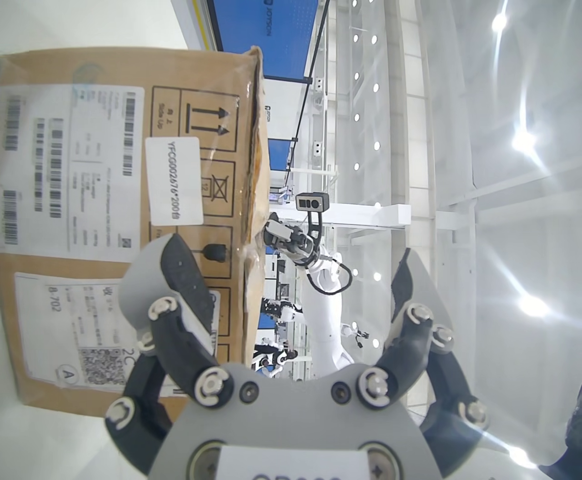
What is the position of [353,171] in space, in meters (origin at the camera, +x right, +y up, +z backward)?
(1.709, 2.085, -6.575)

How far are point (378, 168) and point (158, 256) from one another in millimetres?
6524

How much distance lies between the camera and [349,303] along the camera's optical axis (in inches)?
278.70

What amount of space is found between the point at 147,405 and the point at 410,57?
23.192 feet

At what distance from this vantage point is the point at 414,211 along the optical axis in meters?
5.07

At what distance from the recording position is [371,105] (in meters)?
5.97

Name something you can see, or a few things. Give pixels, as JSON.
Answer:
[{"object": "box", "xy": [113, 68]}]

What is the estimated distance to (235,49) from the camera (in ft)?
7.41

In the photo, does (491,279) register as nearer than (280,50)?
No

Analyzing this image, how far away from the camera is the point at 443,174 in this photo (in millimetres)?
4832

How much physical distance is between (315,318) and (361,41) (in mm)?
7947

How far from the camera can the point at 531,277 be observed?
3307 millimetres

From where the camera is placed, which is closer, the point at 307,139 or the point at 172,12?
the point at 172,12

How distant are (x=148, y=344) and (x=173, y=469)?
4.0 cm

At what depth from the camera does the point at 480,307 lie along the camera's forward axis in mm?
4163

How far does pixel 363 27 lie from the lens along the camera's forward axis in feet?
18.45

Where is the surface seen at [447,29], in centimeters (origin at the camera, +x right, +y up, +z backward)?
(320.2, 453.3, -419.7)

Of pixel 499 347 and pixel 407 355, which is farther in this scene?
pixel 499 347
